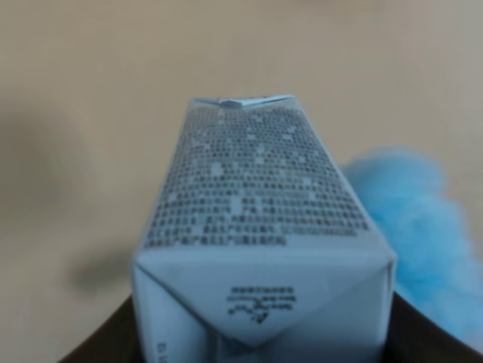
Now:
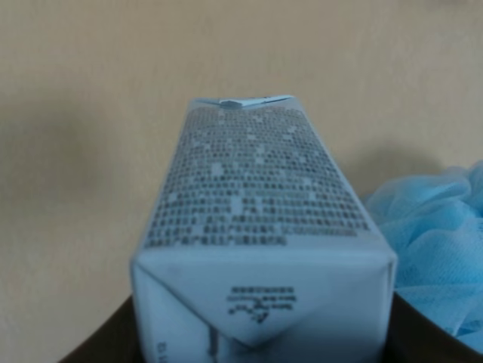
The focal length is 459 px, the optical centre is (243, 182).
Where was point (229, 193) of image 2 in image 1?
moved
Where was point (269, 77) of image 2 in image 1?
[146, 77]
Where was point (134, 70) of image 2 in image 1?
out of view
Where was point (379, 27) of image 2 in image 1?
[258, 24]
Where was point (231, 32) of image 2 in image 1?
[100, 29]
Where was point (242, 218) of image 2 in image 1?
moved
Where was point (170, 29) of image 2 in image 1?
[30, 26]
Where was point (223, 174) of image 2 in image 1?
moved
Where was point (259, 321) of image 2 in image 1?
moved
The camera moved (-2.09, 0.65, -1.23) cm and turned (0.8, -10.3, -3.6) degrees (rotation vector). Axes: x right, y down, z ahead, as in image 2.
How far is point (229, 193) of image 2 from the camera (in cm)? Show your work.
Same point in image 1: it moved, so can't triangulate
Depth by eye: about 8.1 cm
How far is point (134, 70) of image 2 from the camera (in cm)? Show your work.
Same point in image 1: out of view, so can't triangulate
Depth by eye: about 30.2 cm
